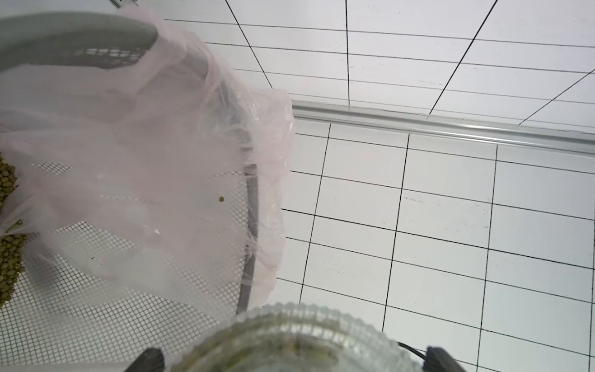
How far are point (x=573, y=165) and point (x=565, y=361) from each other, in m?
0.322

How far are point (x=385, y=84) and point (x=429, y=13) from each other, in m?
0.162

How far are point (x=250, y=317) and point (x=336, y=202) from each other, in m?
0.569

What's the z-distance of point (x=247, y=10) from the camera, in m?
0.399

